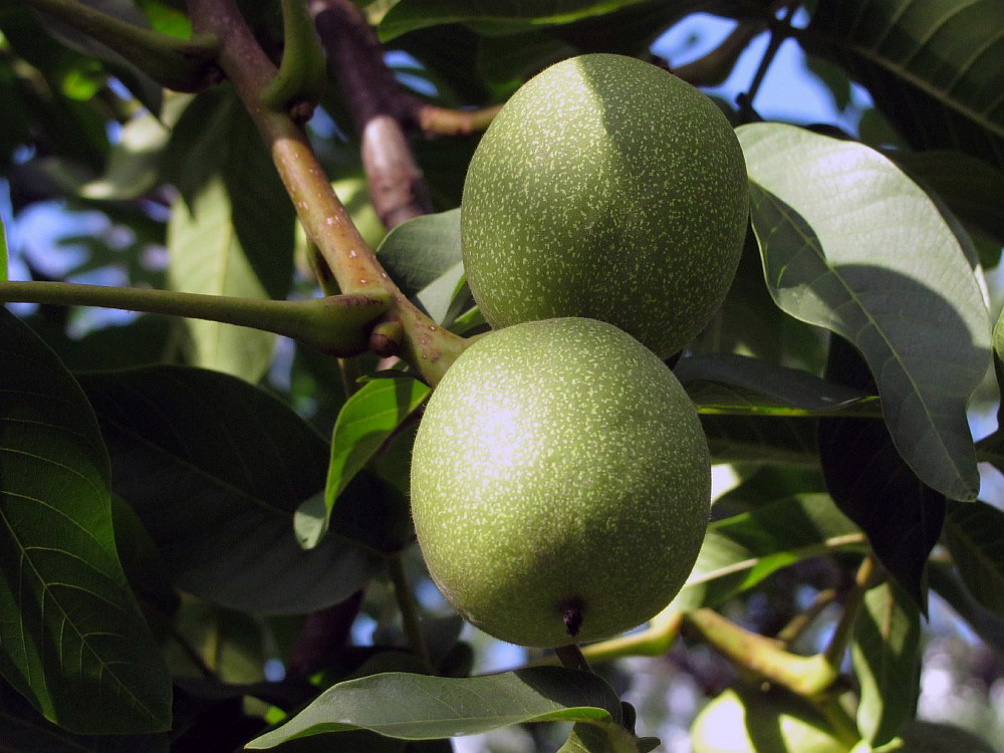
Query: is the green leaf @ (876, 286) more distant from the lens than the green walnut @ (559, 483)
(yes/no)
Result: Yes
Query: distance camera the point at (611, 272)
Give it in m.
Result: About 0.258 m
Query: Estimate how far from the lens the point at (695, 616) is. Give it in m.
Result: About 0.383 m
Query: Let me know the depth of the point at (964, 362). Give it in m.
Result: About 0.269 m
Query: Find the depth of the point at (38, 370). Give it in m.
Result: About 0.270 m
Query: Distance from the green leaf @ (876, 286) to the green walnut @ (559, 483), in m?
Result: About 0.082 m
